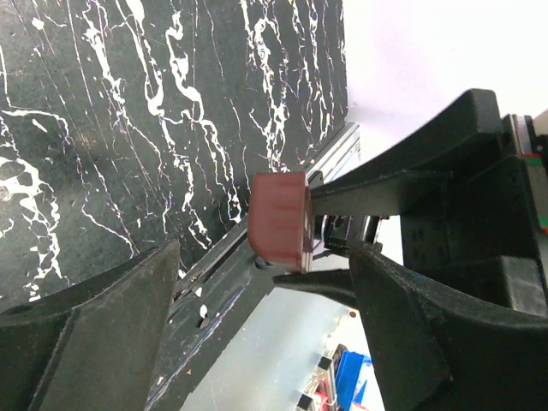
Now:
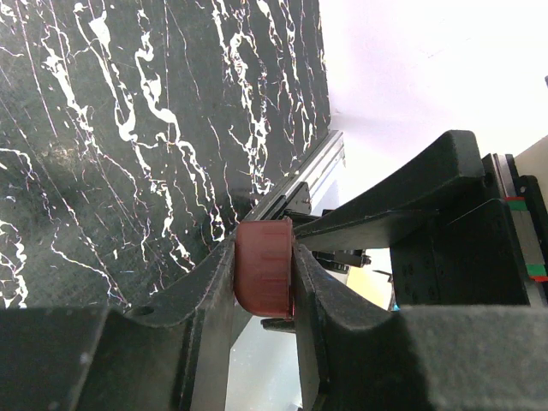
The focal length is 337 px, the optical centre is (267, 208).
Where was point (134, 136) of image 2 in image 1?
[162, 111]
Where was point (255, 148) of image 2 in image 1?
[273, 133]
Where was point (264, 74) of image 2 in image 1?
[285, 60]
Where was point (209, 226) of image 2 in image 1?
[226, 205]
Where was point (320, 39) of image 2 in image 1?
[342, 30]
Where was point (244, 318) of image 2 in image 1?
[255, 300]
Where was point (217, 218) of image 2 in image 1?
[235, 198]
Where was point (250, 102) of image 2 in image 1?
[271, 87]
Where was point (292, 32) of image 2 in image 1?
[314, 21]
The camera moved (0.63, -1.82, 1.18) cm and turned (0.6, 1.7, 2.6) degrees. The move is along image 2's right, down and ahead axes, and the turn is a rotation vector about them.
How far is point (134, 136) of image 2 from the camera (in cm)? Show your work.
In image 1: (162, 111)
Lens distortion: small
Without the rotation = (162, 111) rotated by (-0.6, -1.7, -2.6) degrees = (147, 119)
Parallax in y = 119 - 136 = -17 px
Pixels from centre = 119 - 208 = -89 px
Depth = (focal length · move down - pixels from centre · move ahead) / parallax = (337 · (-1.82) - (-89) · 1.18) / (-17) = (-613.34 - (-105.02)) / (-17) = -508.32 / (-17) = 29.9 cm
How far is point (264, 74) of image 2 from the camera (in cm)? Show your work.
In image 1: (285, 60)
Lens distortion: small
Without the rotation = (285, 60) rotated by (-0.6, -1.7, -2.6) degrees = (268, 64)
Parallax in y = 64 - 74 = -10 px
Pixels from centre = 64 - 208 = -144 px
Depth = (focal length · move down - pixels from centre · move ahead) / parallax = (337 · (-1.82) - (-144) · 1.18) / (-10) = (-613.34 - (-169.92)) / (-10) = -443.42 / (-10) = 44.3 cm
